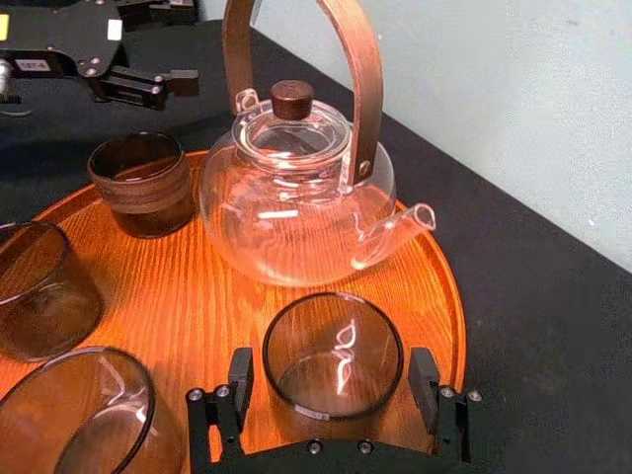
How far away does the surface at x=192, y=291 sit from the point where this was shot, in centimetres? 27.9 centimetres.
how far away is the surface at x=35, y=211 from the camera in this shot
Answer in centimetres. 34.2 centimetres.
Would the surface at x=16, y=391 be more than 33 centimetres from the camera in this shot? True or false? False.
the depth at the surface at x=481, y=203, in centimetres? 36.0 centimetres.
